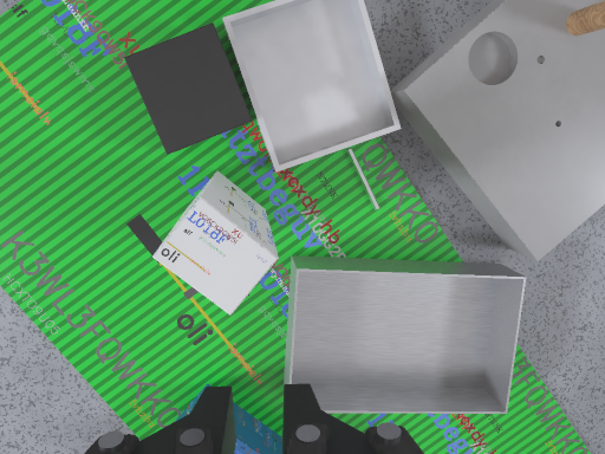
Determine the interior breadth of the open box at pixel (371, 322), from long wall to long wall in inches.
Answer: 4.5
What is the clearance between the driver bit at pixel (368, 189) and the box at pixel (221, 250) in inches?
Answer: 3.1
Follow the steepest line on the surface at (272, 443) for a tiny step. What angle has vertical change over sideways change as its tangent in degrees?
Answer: 90
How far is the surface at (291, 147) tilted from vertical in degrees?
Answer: 90
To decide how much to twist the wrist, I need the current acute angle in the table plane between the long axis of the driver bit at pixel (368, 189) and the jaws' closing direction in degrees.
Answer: 65
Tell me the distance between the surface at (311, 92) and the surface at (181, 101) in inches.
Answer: 4.2
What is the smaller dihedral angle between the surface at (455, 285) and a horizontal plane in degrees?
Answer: 0
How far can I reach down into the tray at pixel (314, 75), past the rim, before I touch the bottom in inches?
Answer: 0.9
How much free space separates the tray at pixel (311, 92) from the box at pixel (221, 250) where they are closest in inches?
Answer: 1.1
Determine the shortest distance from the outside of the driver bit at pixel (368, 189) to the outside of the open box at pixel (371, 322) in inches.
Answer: 1.6
